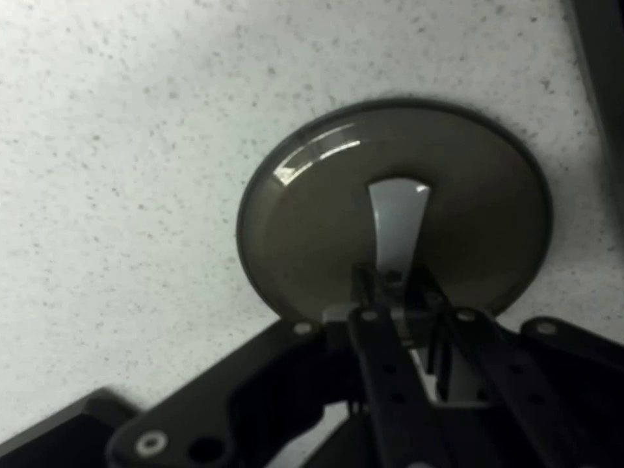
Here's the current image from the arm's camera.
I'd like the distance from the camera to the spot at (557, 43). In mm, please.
138
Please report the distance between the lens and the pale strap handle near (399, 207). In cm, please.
15.5
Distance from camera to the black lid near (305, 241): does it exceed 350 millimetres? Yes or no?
No.
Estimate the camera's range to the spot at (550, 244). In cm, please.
17.9
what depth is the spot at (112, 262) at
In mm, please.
193
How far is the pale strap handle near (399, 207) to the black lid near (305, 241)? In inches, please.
1.4
